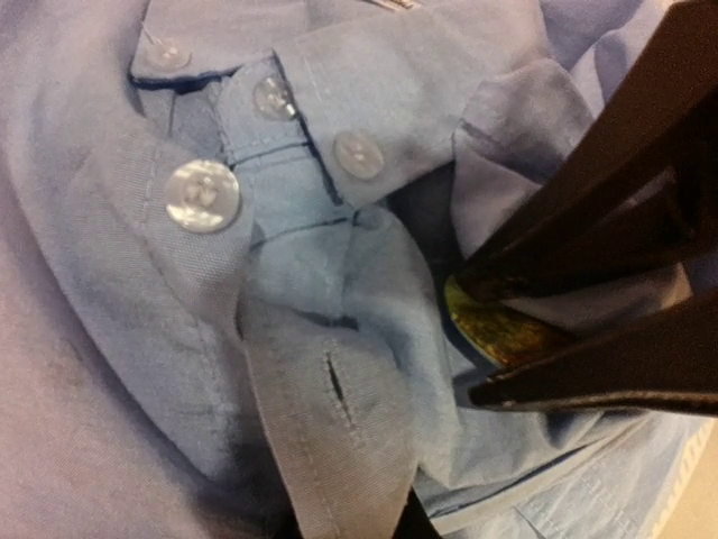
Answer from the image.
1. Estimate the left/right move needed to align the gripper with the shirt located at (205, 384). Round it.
Left: 3 cm.
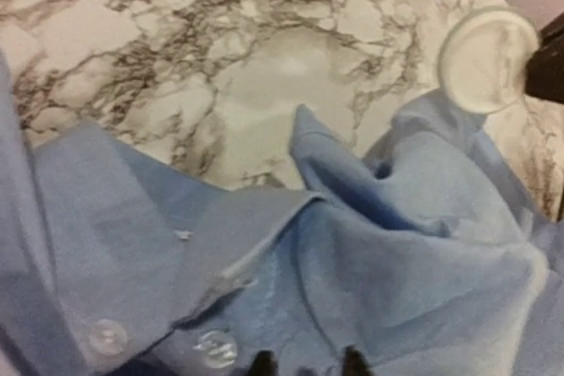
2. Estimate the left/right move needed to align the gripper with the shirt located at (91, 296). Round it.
Left: 6 cm.
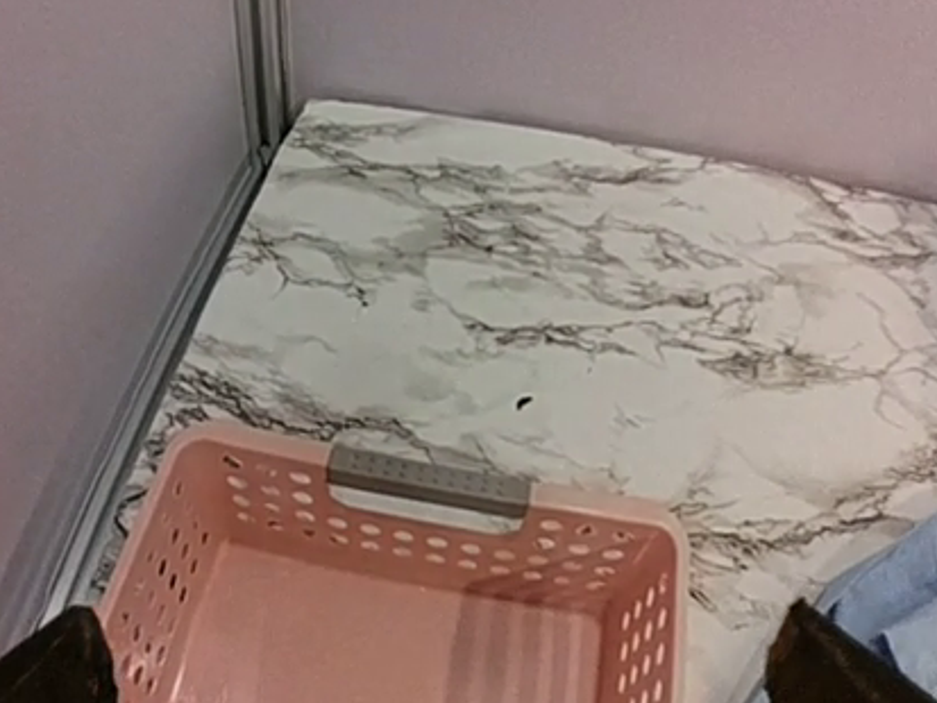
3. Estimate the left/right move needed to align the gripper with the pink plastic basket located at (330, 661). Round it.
Left: 5 cm.
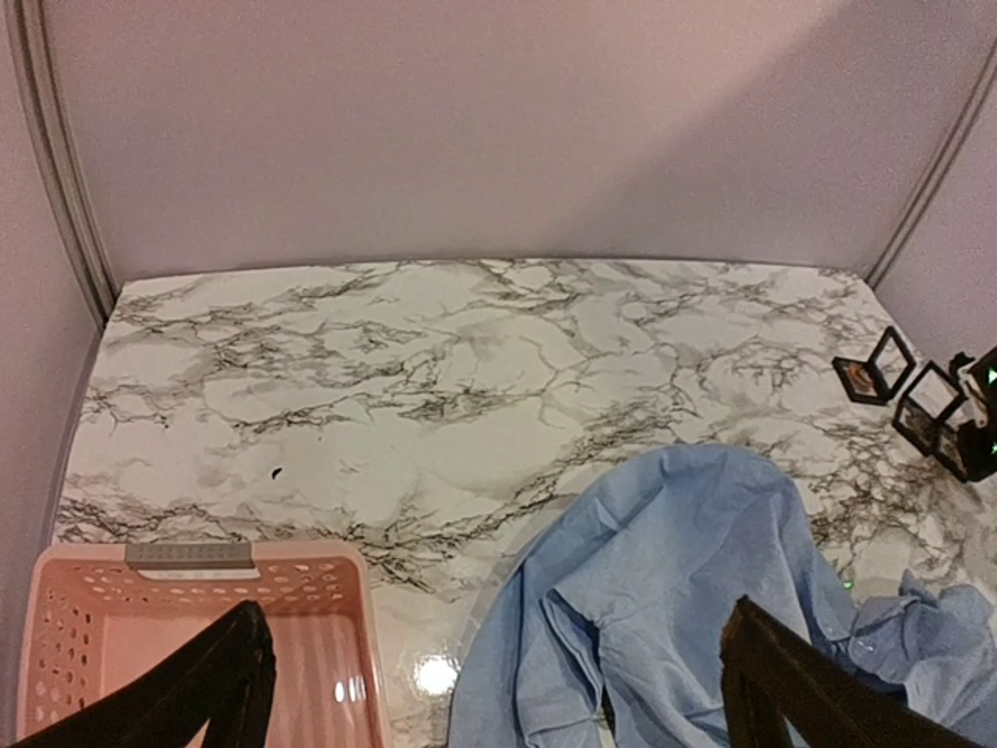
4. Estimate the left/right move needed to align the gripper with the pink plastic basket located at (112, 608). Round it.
Left: 26 cm.
